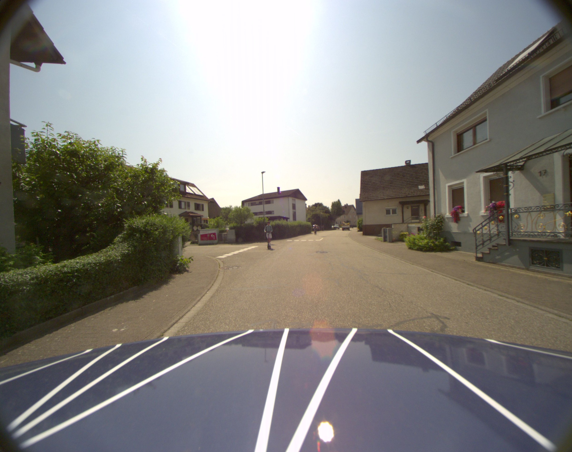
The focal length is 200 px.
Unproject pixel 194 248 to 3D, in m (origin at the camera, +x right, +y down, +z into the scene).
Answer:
(-8.24, 1.83, 17.80)

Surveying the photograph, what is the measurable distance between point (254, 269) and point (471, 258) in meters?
8.60

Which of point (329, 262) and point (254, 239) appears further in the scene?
point (254, 239)

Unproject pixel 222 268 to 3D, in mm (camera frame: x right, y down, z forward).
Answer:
(-2747, 1679, 8478)

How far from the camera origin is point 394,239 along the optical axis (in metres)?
15.9

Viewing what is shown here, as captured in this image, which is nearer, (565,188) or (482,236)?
(565,188)

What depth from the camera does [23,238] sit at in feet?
19.5

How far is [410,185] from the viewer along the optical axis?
80.2 ft

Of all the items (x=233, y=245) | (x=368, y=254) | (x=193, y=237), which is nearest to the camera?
(x=368, y=254)

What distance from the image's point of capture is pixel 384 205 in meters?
25.1

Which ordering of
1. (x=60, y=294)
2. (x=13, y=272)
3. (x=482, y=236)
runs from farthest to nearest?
(x=482, y=236) → (x=13, y=272) → (x=60, y=294)

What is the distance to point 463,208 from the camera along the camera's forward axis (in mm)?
9046

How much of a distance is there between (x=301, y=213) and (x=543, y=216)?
51.8 meters

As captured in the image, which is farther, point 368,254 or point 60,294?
point 368,254

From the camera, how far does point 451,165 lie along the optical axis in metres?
9.36

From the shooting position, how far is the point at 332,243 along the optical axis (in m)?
17.0

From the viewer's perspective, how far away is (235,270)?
26.4 ft

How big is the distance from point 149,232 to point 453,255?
11577 millimetres

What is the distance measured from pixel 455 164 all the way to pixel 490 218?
298 cm

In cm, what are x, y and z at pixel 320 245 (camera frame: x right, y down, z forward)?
(274, 138, 1620)

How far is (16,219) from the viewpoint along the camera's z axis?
549cm

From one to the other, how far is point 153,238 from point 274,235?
59.5 ft

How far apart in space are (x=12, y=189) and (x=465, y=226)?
15.3 m
